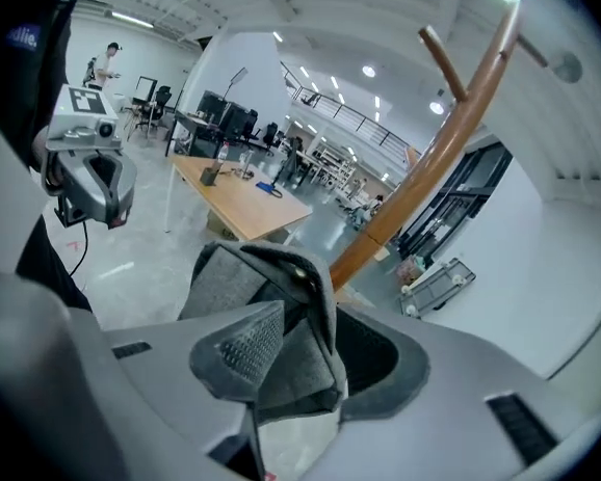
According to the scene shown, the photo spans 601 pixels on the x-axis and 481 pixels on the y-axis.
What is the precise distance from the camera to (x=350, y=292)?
1806mm

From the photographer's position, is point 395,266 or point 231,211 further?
point 395,266

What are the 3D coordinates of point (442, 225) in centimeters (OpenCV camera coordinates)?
(346.4, -31.4, 300.5)

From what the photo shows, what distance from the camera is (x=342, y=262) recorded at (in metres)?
0.194

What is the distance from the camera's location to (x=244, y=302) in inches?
6.27

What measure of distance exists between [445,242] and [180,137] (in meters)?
5.761

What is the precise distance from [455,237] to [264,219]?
363.1cm

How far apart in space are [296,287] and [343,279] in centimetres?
7.6

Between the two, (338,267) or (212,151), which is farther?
(212,151)

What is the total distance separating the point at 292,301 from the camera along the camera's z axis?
154 mm

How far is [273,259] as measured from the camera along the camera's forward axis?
6.48 inches

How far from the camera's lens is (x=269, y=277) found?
16.2 cm

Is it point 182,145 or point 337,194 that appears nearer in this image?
point 182,145

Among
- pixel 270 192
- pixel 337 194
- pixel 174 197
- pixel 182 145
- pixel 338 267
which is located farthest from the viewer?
pixel 337 194

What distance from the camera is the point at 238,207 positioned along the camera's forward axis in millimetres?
964

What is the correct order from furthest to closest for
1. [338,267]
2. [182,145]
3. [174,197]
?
[182,145], [174,197], [338,267]

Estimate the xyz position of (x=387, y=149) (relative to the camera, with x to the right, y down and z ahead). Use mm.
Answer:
(2599, -2749, 3895)

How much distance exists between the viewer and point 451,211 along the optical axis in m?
2.892

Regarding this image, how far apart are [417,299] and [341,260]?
2562 millimetres

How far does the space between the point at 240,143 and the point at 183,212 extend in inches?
138.43

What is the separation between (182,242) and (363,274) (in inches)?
96.86

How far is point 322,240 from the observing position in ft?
8.688

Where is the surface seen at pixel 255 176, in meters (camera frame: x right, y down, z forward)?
(-0.470, -0.656, 1.514)
